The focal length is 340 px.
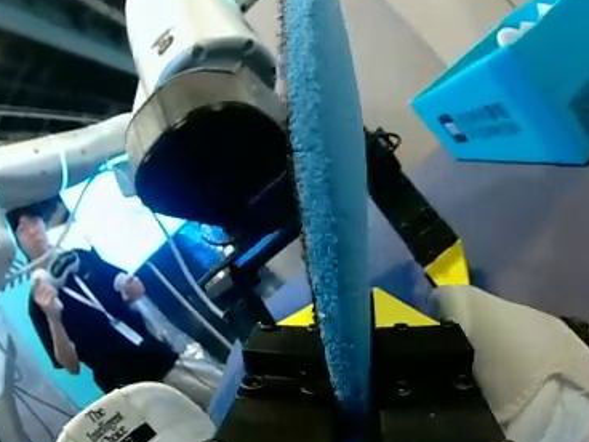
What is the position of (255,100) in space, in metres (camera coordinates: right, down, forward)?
(-0.017, -0.049, 0.134)

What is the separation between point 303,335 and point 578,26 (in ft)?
1.166

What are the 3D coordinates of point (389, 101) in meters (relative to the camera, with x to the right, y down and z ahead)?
(0.494, -0.626, 1.644)

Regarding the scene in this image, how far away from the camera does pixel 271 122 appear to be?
5.42 inches

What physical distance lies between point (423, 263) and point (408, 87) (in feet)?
5.561

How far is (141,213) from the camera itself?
1733 millimetres

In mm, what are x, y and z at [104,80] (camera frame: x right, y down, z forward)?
(-3576, -2295, 5053)

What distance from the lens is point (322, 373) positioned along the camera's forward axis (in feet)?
0.259

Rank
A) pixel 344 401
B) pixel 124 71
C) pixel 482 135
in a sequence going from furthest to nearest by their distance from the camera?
pixel 124 71, pixel 482 135, pixel 344 401

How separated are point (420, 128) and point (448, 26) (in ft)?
1.985

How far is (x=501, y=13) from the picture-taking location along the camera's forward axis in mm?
1466

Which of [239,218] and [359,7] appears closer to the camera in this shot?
[239,218]

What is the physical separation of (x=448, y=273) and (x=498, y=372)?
0.063m

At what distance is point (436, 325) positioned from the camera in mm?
84

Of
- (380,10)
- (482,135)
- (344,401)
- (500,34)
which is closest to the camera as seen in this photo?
(344,401)

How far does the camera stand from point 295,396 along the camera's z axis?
7.3cm

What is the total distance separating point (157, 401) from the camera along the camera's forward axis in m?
0.130

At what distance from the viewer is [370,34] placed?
152.0cm

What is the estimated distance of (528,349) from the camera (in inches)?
2.86

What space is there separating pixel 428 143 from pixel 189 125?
178.3 centimetres

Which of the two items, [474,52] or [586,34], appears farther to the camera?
[474,52]

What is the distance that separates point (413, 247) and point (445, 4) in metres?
1.921

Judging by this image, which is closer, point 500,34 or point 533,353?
point 533,353
